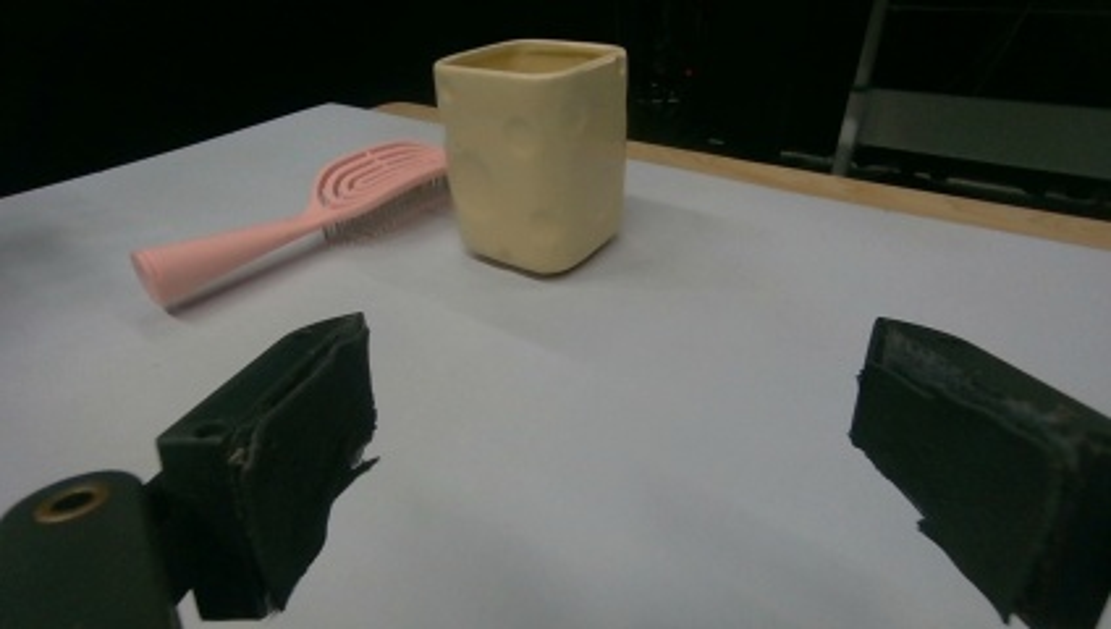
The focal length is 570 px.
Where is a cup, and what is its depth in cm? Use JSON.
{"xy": [530, 93], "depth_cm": 26.1}
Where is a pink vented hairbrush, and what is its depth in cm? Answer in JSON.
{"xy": [383, 182], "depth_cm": 37.2}
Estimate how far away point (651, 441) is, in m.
0.22
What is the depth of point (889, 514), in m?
0.19
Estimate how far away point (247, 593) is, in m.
0.06
